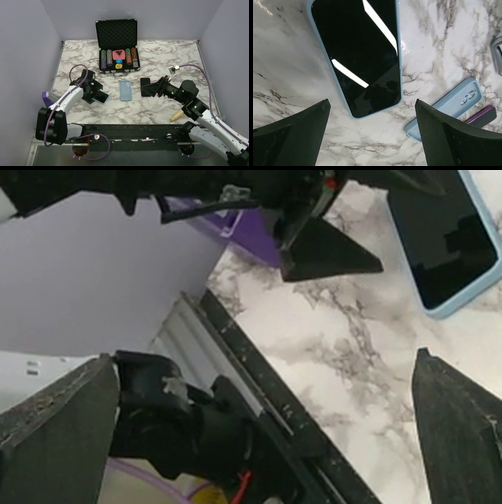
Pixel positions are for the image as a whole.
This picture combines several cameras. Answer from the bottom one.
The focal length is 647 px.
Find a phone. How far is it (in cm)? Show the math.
Pixel: (447, 234)
Endpoints: (403, 251), (487, 209)
Apparent size = √((487 - 403)² + (251 - 209)²) = 94 px
Actual size ≈ 7.7 cm
Depth = focal length × actual size / apparent size = 647 × 7.7 / 94 = 53.0 cm
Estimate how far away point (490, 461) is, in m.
0.092
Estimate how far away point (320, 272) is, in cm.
49.1
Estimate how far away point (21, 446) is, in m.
0.097
